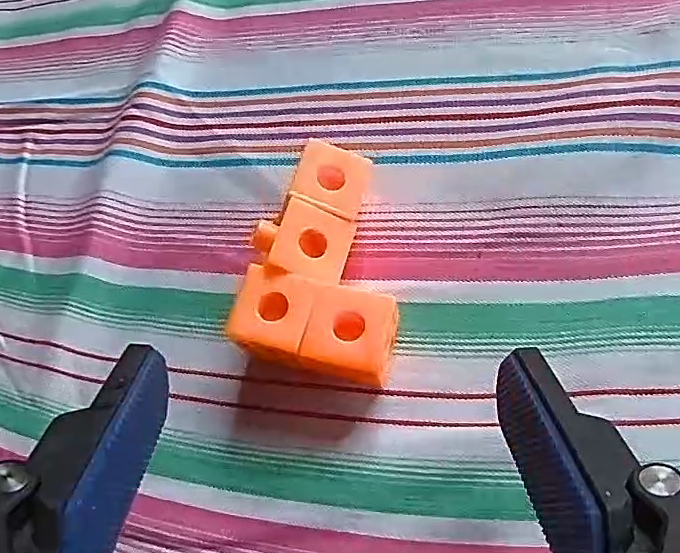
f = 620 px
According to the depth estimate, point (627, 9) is 182 mm from the camera.
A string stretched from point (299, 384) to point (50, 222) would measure 117 mm.
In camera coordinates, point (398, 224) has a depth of 175 mm.
